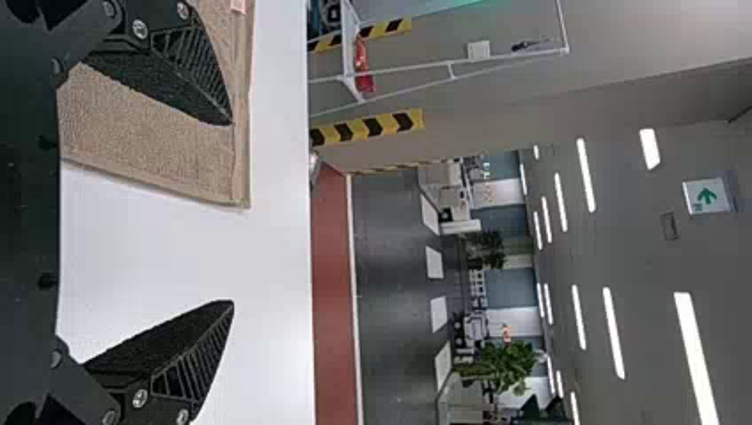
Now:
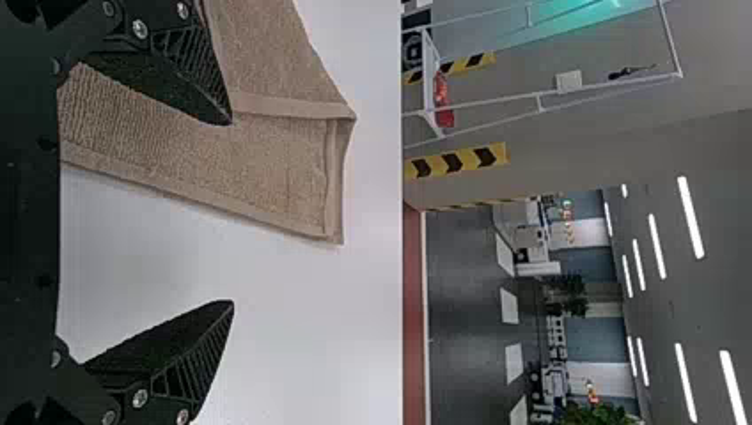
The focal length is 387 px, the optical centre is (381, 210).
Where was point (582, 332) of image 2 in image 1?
[500, 282]
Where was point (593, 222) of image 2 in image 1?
[510, 182]
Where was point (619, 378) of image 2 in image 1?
[529, 319]
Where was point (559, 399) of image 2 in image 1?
[479, 342]
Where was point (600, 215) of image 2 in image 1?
[516, 175]
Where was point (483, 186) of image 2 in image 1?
[402, 150]
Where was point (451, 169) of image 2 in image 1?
[372, 133]
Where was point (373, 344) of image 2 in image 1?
[284, 284]
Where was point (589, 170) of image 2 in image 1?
[497, 134]
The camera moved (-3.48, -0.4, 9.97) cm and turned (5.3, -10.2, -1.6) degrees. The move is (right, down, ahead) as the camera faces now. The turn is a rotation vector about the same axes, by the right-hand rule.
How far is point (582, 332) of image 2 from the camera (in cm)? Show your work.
Match in image 1: (500, 282)
Lens distortion: small
Without the rotation = (500, 282) rotated by (-5.3, 10.2, 1.6) degrees = (582, 332)
Disparity in x = 582 - 582 = 0 px, too small to triangulate
Depth by eye: about 1276.6 cm
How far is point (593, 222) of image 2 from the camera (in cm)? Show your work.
Match in image 1: (510, 182)
Lens distortion: small
Without the rotation = (510, 182) rotated by (-5.3, 10.2, 1.6) degrees = (592, 222)
Disparity in x = 592 - 593 = -1 px, too small to triangulate
Depth by eye: about 1248.2 cm
